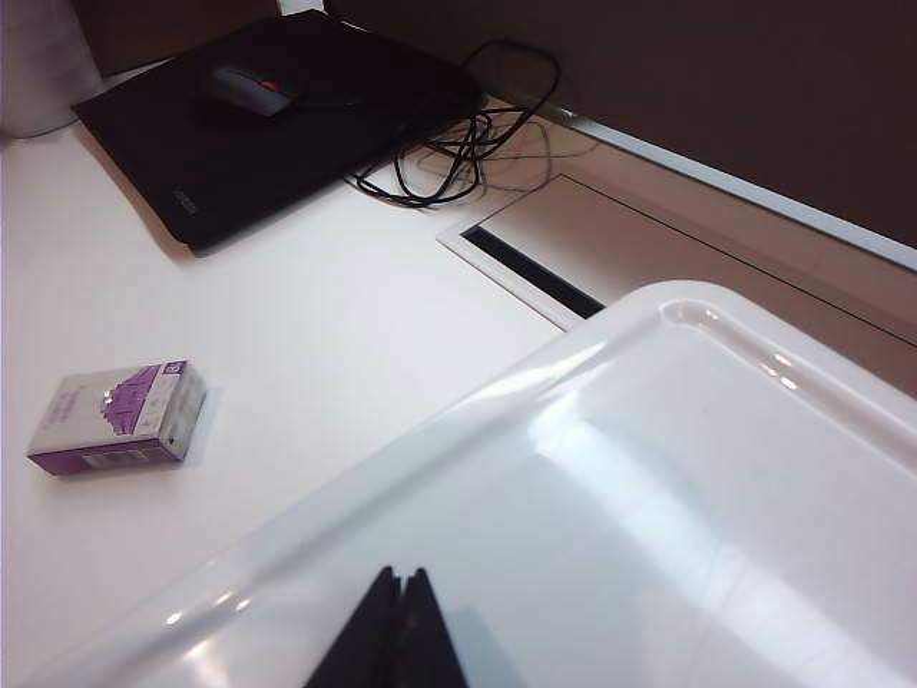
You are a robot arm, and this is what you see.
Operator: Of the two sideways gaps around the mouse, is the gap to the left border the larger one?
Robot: no
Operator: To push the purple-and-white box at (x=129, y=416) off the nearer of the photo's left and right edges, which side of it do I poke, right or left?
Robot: right
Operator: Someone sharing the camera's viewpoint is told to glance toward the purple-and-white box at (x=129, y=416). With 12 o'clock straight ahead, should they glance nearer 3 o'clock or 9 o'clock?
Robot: 9 o'clock
